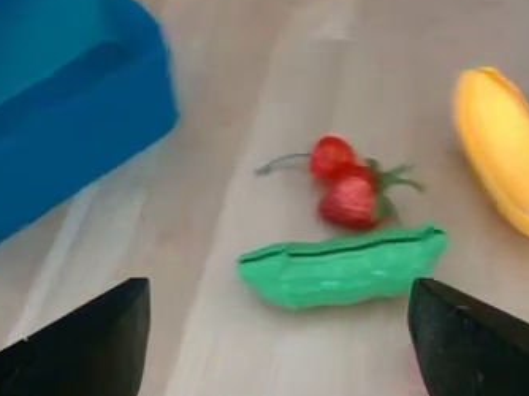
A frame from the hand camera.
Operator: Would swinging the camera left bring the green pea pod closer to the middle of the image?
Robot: No
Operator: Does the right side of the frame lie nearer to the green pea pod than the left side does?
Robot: Yes
